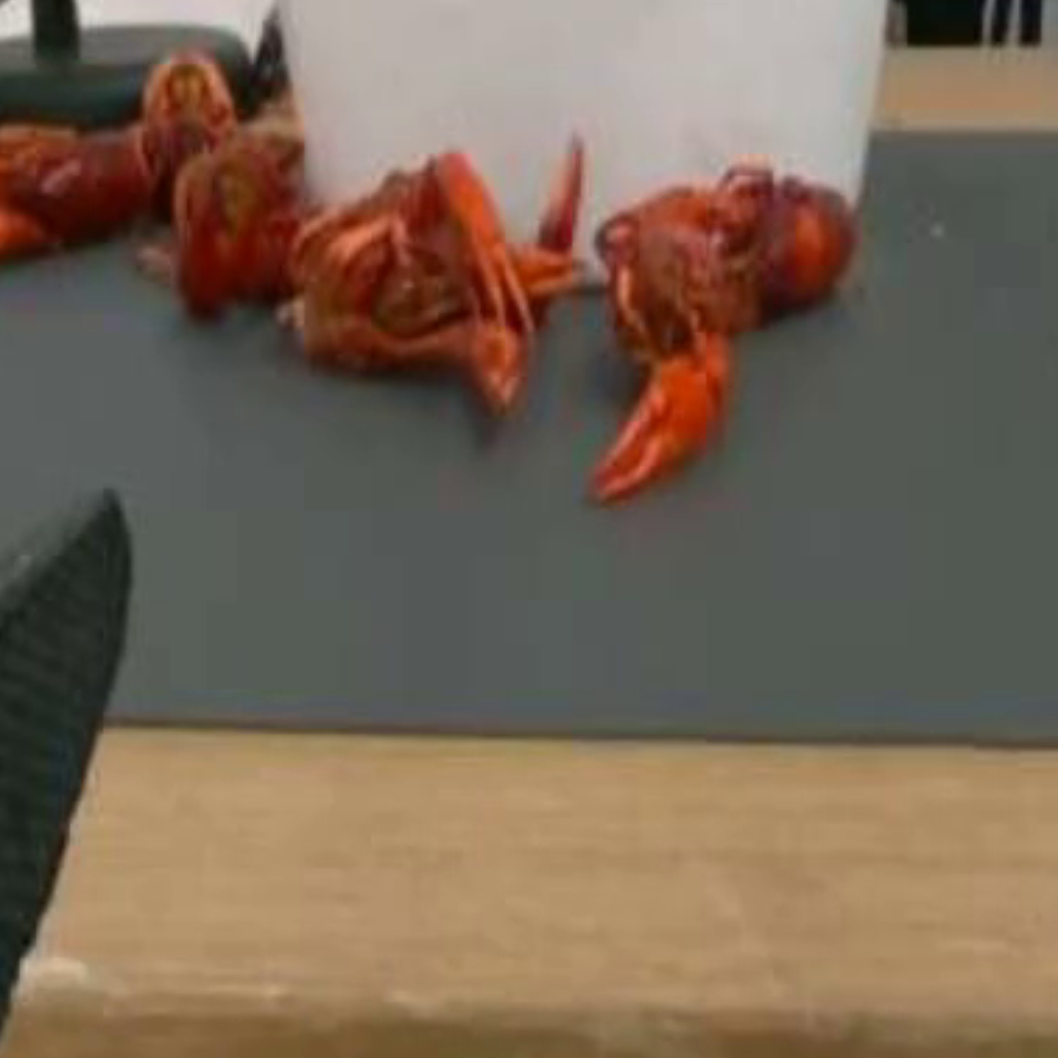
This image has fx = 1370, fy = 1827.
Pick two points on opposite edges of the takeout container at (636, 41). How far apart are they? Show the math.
True size ~ 17.8 cm
Edges: (288, 47), (880, 38)
Apparent size = sqrt((880 - 288)**2 + (47 - 38)**2) = 592 px
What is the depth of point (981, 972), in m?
0.165
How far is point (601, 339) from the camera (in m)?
0.355
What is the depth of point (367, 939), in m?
0.173
